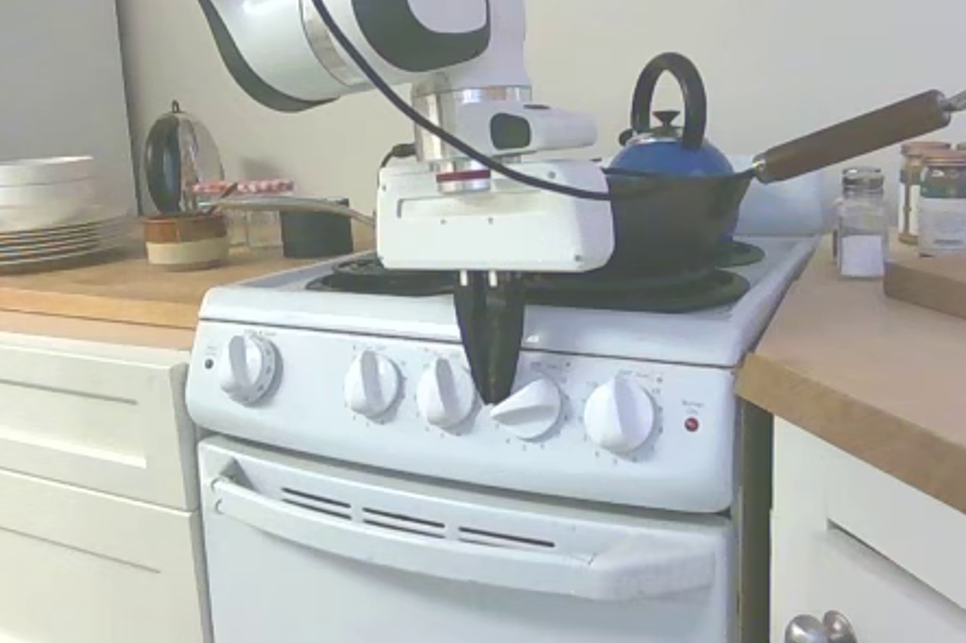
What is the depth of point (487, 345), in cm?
61.6
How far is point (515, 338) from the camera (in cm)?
62.0
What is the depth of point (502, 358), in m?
0.612
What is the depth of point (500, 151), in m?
0.561
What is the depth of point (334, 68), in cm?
53.0
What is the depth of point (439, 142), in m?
0.583
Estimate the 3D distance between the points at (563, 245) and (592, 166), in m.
0.056
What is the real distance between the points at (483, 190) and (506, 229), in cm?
3.5
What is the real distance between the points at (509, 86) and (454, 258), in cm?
12.8
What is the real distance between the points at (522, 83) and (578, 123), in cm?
5.3
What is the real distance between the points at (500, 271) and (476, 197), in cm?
5.4
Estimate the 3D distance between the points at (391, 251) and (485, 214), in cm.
10.2
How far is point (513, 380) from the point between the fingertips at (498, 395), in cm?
1.7
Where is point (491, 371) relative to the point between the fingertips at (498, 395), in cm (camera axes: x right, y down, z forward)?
-0.5, -2.0, -1.3
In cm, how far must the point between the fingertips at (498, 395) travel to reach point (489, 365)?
2.8
